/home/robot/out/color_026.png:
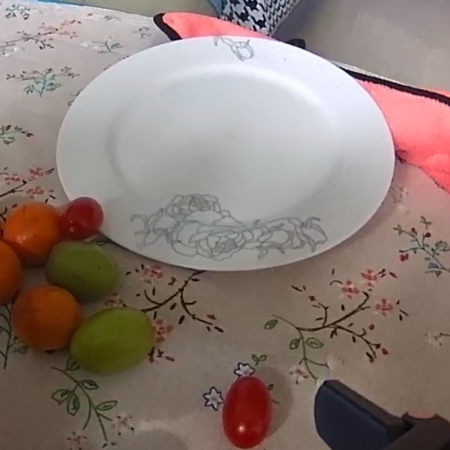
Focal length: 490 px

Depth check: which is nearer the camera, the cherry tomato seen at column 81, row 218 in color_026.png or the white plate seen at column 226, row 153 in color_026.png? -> The cherry tomato.
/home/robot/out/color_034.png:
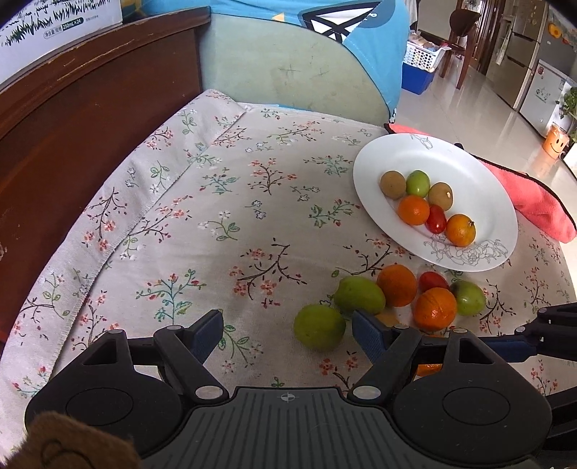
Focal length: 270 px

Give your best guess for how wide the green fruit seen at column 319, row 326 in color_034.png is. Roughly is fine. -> Around 33 mm across.
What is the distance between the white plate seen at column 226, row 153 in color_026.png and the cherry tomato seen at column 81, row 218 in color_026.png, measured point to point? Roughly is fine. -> The distance is about 108 mm.
